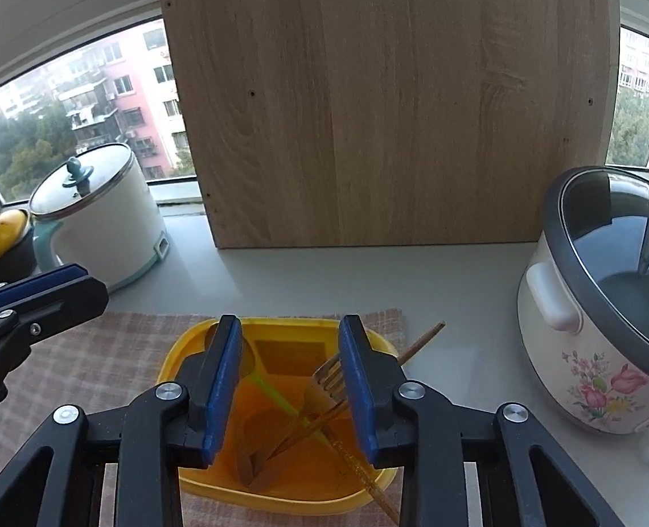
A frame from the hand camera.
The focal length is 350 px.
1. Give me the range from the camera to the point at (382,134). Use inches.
14.2 inches.
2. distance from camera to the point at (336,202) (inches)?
16.5 inches.
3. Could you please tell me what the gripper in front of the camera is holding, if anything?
Nothing; it is empty
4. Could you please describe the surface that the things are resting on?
They are on a white countertop by a window, partly covered by a checked cloth.
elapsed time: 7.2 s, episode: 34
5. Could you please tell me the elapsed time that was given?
7.2 s
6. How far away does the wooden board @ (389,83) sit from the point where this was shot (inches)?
12.8 inches.
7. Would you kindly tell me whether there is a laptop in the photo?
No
